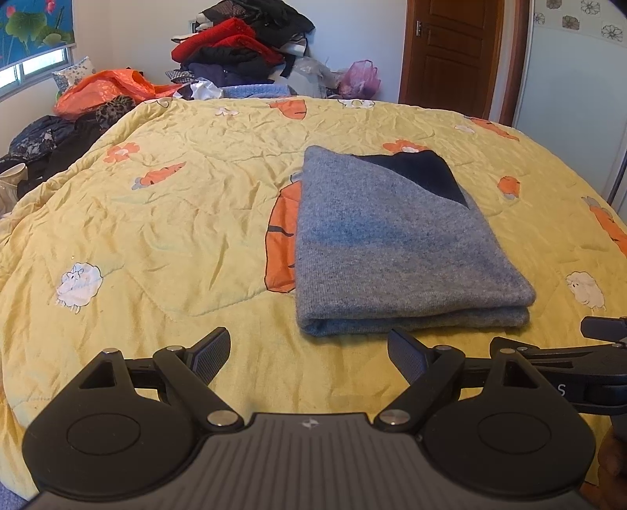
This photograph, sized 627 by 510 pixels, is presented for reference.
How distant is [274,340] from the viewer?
0.212 metres

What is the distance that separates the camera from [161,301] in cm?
22.9

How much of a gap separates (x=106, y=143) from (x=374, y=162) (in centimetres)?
57.3

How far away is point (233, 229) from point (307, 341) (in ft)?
0.491

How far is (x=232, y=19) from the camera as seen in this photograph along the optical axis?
121.5 centimetres

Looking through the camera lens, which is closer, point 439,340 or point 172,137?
point 439,340

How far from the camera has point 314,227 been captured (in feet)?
0.882

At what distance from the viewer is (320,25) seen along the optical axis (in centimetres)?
174.3

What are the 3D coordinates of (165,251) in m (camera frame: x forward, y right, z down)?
(0.273, -0.145, -0.009)

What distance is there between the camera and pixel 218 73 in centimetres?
135.6

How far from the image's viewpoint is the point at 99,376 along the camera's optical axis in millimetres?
71

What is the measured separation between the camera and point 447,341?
0.214 meters

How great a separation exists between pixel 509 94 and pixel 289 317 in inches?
63.95

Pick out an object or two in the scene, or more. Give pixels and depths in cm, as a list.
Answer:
- yellow quilt [157, 220]: 31.1 cm

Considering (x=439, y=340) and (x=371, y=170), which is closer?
(x=439, y=340)

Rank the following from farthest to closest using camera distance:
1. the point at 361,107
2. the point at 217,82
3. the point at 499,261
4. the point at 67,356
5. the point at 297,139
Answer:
1. the point at 217,82
2. the point at 361,107
3. the point at 297,139
4. the point at 499,261
5. the point at 67,356

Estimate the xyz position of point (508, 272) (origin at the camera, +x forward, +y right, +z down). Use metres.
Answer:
(0.229, 0.186, 0.011)

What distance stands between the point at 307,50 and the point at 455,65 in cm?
123.7
